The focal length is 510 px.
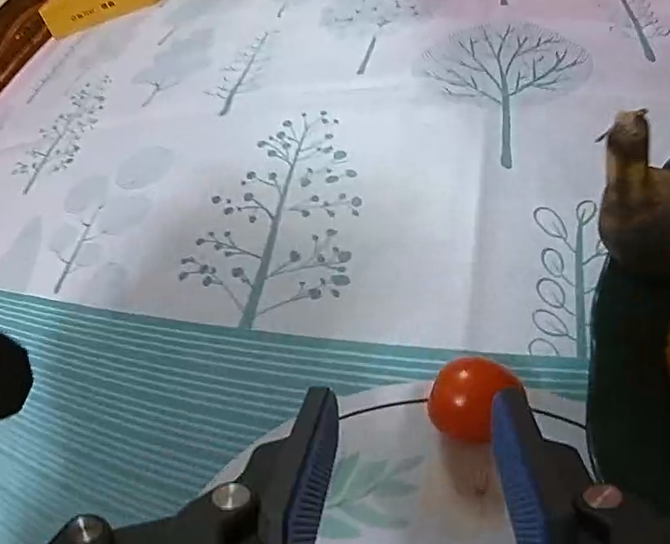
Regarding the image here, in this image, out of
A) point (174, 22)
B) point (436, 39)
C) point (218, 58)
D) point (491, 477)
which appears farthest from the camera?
point (174, 22)

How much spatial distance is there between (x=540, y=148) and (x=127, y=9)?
468 millimetres

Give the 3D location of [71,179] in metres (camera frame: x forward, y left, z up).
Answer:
(0.303, 0.179, 0.061)

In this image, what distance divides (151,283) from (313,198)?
3.40 inches

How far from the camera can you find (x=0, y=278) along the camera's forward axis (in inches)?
10.74

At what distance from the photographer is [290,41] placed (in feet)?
1.039

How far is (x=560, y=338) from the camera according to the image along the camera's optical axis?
0.526ft

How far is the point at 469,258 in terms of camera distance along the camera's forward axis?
18.8cm

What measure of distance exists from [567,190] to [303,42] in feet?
0.678

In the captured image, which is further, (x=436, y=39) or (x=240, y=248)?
(x=436, y=39)

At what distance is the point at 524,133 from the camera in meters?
0.216

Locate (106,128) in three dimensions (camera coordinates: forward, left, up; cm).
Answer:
(32.5, 16.6, 10.1)

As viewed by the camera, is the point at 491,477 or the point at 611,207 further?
the point at 491,477

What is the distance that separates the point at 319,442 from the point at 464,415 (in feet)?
0.176

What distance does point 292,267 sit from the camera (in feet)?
0.686

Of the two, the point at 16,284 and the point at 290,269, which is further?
the point at 16,284

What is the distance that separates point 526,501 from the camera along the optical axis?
0.080 m

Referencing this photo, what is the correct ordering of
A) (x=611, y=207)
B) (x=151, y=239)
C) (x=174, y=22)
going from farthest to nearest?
(x=174, y=22)
(x=151, y=239)
(x=611, y=207)

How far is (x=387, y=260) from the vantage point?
0.198 meters

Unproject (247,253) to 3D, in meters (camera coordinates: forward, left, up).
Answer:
(0.220, 0.039, 0.008)

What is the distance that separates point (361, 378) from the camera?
0.571 feet

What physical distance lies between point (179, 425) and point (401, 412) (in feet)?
0.284

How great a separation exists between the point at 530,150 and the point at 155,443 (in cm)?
20.2
